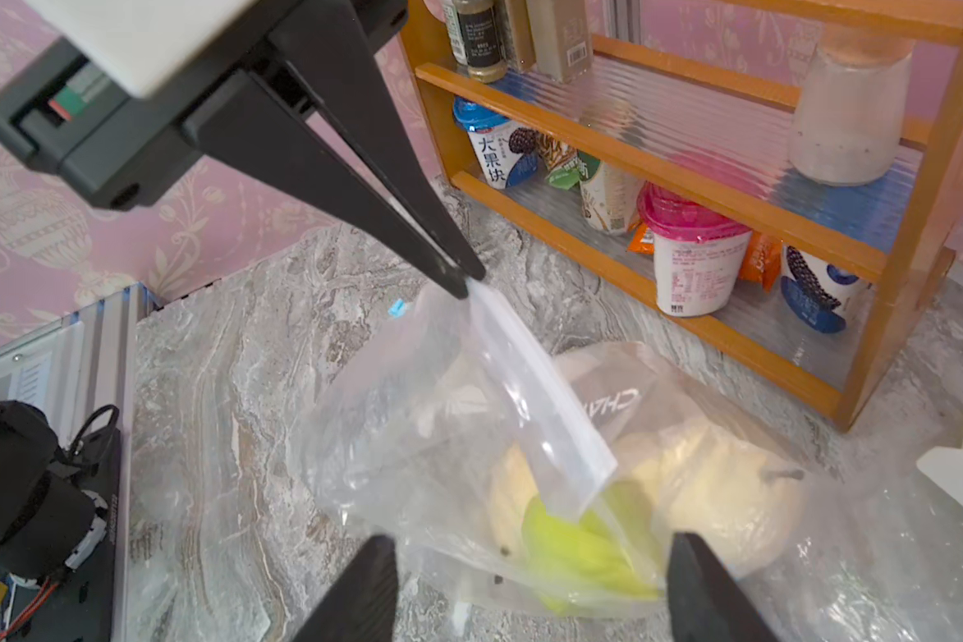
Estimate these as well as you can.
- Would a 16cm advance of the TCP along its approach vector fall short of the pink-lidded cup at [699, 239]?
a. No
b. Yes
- b
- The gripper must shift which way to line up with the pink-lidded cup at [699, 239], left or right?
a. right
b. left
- a
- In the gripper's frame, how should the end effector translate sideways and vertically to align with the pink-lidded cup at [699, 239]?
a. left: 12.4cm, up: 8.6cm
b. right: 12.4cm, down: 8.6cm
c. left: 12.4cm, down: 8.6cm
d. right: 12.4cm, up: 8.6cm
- b
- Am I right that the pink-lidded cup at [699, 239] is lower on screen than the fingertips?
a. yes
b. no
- b
